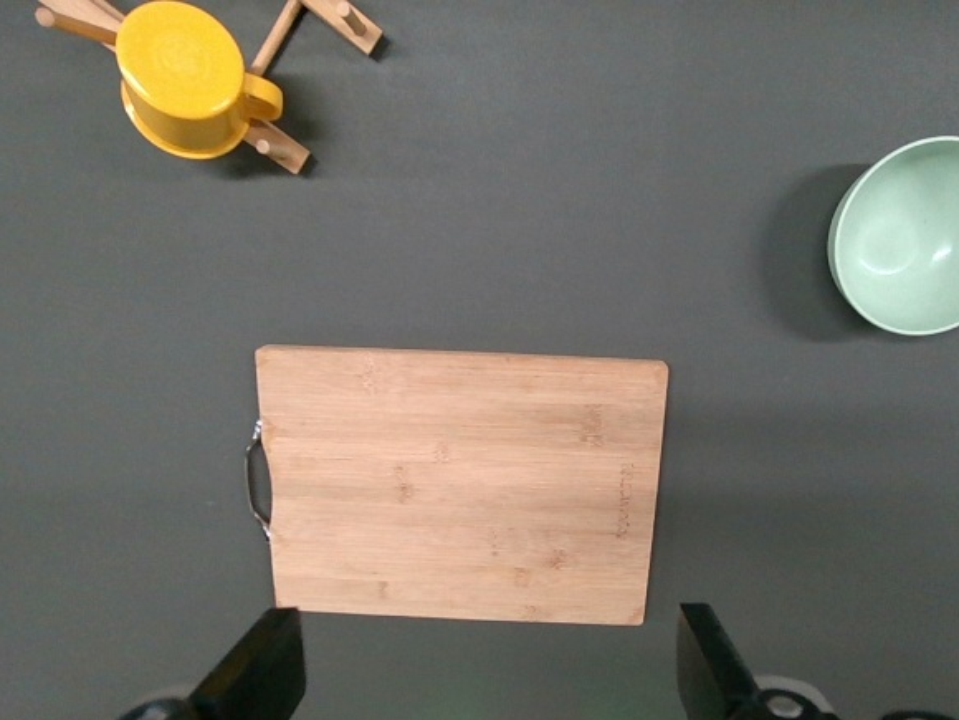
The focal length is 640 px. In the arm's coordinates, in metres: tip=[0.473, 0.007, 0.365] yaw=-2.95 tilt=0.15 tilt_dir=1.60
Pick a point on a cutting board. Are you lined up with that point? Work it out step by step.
Cutting board: pixel (448, 484)
Going straight down, the gripper lands at: (529, 376)
Offset right in the picture ≈ -0.071 m
Offset up in the picture ≈ -0.091 m
Picture right, in the arm's axes = (cos(yaw), sin(yaw)) = (cos(-2.95), sin(-2.95)) = (-0.982, -0.190)
Picture up, in the arm's axes = (-sin(yaw), cos(yaw)) = (0.190, -0.982)
Move = offset right * picture right + offset up * picture up = -0.071 * (-0.982, -0.190) + (-0.091) * (0.190, -0.982) = (0.052, 0.103) m
New position = tip + move = (0.473, 0.007) + (0.052, 0.103) = (0.525, 0.110) m
Distance to move = sqrt(0.052^2 + 0.103^2) = 0.115 m
Lined up (within 0.02 m)? 0.115 >= 0.02, so no
